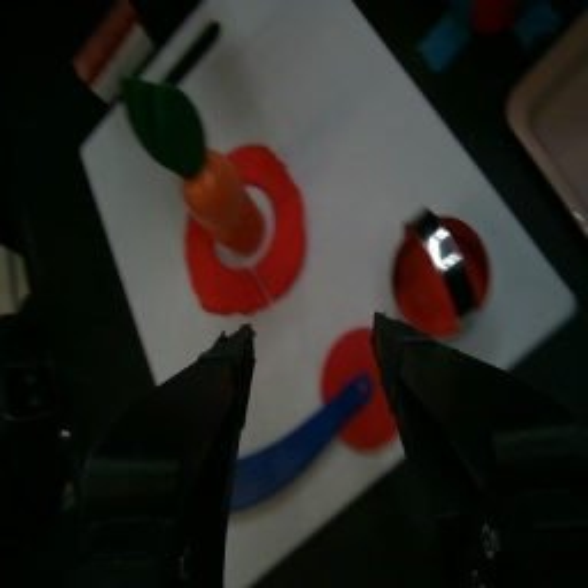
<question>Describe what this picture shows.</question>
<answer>A dim, blurry view past two black gripper fingers shows a white board holding a toy carrot, a flat red ring, a red disc, a blue utensil and a round cutter with a shiny metal band, with part of a pinkish tray at the side.</answer>
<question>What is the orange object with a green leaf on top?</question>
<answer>It looks like a toy carrot.</answer>
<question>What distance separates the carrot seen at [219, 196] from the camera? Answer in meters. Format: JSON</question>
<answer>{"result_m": 0.240}</answer>
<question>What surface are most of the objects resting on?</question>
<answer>Most of them are on a flat white board on a dark surface.</answer>
